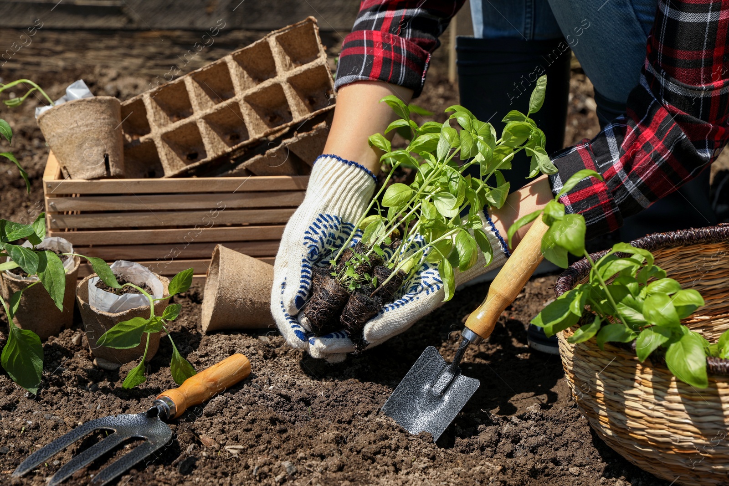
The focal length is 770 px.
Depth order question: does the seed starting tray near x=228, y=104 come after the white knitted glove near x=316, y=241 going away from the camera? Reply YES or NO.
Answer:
YES
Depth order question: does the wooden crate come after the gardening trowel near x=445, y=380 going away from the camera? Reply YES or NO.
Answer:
YES
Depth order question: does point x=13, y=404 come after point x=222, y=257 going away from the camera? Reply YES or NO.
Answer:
NO
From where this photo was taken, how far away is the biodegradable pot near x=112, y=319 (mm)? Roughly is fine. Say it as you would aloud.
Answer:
seven hundred nine millimetres
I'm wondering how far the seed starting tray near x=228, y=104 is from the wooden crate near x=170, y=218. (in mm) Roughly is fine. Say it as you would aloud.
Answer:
one hundred forty-four millimetres
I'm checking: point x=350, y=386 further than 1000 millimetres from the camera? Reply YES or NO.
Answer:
NO
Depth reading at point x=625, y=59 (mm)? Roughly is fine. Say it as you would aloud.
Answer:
seven hundred eighty-one millimetres
